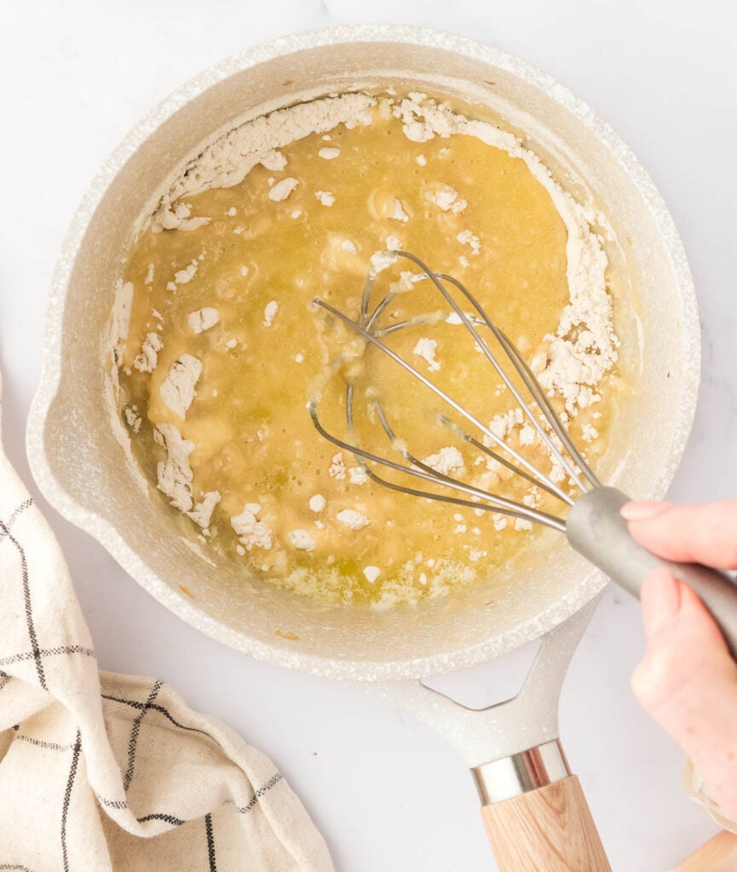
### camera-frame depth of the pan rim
~0.358 meters.

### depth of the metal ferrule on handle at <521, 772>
~0.356 meters.

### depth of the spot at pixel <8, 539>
~0.393 meters.

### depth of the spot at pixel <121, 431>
~0.395 meters.

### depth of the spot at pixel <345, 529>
~0.412 meters.

